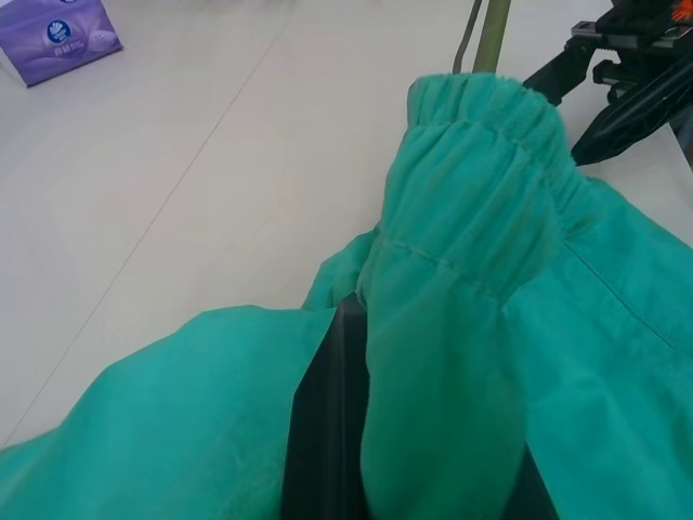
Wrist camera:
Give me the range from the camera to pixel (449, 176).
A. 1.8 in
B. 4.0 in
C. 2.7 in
C
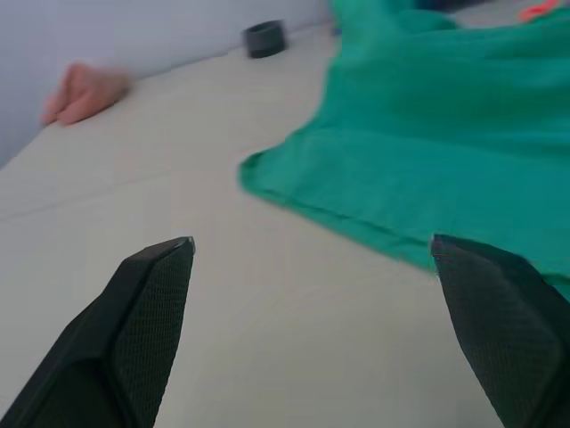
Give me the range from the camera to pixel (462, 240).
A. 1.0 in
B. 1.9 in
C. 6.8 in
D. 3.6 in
D
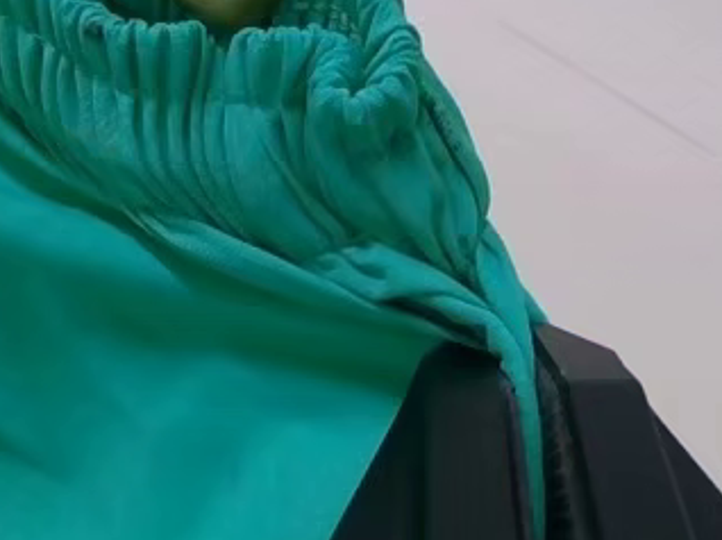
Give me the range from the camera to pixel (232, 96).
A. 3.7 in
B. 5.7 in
A
